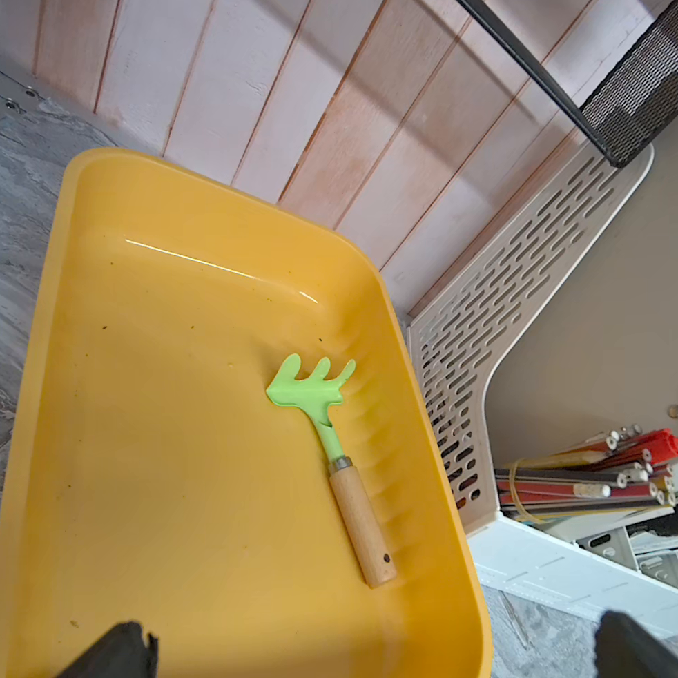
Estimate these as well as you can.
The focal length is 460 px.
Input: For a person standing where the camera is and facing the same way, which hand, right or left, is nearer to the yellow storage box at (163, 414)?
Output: left
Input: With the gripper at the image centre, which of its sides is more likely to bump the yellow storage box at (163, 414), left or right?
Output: left
